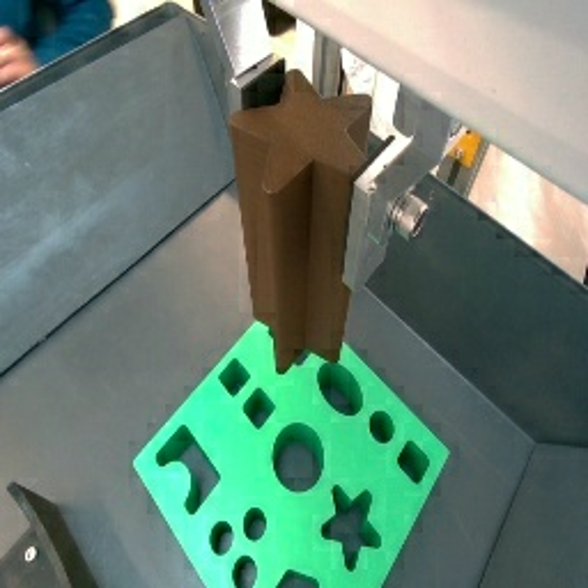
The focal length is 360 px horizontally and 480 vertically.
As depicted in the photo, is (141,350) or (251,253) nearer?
(251,253)

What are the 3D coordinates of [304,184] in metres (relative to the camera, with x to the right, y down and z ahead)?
(0.006, -0.027, 0.120)

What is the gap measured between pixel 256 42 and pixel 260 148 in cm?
3.0

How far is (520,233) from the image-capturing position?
0.558 meters

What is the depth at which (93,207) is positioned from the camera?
49.4 centimetres

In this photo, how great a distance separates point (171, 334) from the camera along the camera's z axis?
0.476m

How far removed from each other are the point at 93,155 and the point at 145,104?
95mm

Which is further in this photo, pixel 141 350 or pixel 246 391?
pixel 141 350

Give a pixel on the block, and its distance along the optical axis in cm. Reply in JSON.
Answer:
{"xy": [403, 506], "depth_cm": 34.2}

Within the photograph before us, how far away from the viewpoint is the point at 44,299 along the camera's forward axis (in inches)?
18.35

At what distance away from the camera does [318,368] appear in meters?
0.404

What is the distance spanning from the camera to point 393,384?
0.448 meters

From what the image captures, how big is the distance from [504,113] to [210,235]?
0.514m

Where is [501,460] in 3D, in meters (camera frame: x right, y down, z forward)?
(0.248, 0.145, 0.410)

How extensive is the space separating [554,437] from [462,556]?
0.149 meters

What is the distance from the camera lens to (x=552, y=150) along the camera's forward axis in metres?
0.061

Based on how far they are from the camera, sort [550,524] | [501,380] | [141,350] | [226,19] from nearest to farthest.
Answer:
[226,19] < [550,524] < [501,380] < [141,350]

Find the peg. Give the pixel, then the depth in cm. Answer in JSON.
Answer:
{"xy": [295, 219], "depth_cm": 12.4}

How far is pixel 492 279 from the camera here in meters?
0.376
